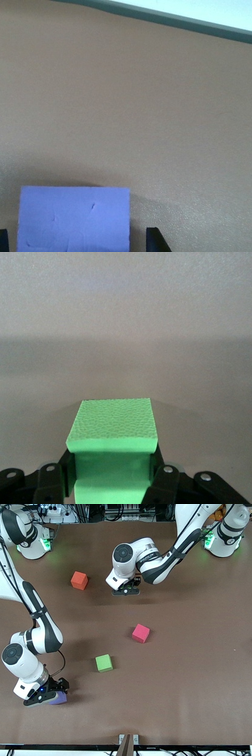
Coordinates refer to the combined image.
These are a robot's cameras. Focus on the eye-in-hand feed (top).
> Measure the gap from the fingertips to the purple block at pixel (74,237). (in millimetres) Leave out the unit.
40
